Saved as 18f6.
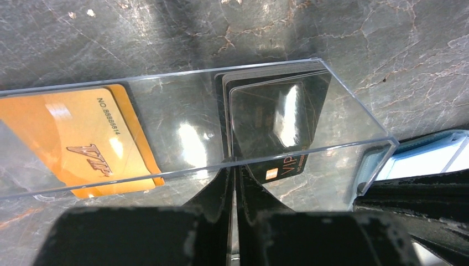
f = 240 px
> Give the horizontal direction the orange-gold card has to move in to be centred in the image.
Right
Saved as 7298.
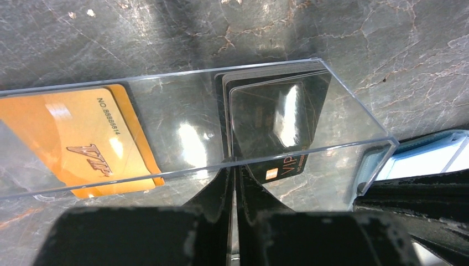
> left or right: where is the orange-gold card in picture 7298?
Left
